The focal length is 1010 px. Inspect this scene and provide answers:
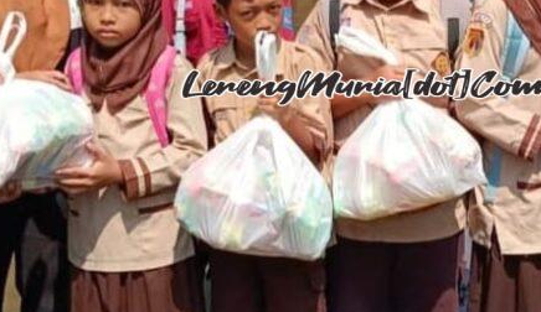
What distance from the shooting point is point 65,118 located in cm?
237

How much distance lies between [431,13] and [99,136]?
94 centimetres

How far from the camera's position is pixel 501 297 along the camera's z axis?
2679mm

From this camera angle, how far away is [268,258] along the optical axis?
267cm

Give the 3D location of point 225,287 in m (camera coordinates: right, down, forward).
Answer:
(-0.12, 0.35, 2.73)

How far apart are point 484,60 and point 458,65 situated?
0.09 m

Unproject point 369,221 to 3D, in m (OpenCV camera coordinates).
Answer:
(0.26, 0.17, 2.65)

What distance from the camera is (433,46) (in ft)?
8.81

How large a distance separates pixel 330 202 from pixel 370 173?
123 millimetres

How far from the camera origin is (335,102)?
2646 mm

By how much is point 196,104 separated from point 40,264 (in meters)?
0.71

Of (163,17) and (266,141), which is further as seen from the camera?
(163,17)

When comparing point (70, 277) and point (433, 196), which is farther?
point (70, 277)

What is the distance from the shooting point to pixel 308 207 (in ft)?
7.72

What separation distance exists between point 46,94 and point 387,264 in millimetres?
1018

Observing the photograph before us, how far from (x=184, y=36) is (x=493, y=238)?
3.85ft

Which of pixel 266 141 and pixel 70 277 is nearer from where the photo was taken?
pixel 266 141

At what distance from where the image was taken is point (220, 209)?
235 cm

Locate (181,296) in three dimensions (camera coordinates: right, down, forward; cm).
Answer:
(-23, 36, 267)

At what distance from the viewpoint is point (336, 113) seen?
267cm

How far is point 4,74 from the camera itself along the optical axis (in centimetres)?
246
